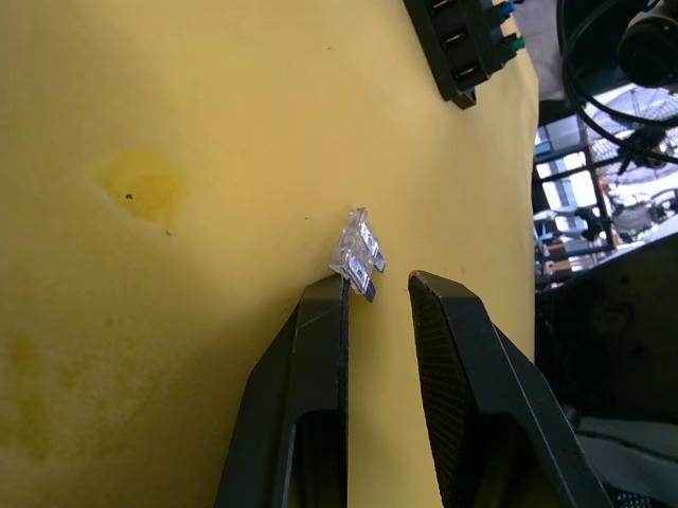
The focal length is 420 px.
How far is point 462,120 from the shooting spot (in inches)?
8.89

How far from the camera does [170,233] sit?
0.243ft

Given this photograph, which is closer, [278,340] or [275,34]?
[278,340]

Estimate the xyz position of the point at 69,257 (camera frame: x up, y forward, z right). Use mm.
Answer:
(-1, 61, -39)

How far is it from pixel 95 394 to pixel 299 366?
30 millimetres

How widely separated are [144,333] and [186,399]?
0.013 m

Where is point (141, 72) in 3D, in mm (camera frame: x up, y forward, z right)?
(34, 76, -36)

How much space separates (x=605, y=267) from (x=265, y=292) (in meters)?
0.338

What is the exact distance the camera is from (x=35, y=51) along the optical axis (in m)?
0.063

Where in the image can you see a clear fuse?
[358, 251]

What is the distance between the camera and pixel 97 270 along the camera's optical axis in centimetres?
6.3

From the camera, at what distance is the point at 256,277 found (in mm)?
86

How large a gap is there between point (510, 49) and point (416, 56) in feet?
0.140

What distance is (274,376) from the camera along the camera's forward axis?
6.8 centimetres

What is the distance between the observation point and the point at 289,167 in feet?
0.332

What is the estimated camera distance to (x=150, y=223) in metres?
0.072
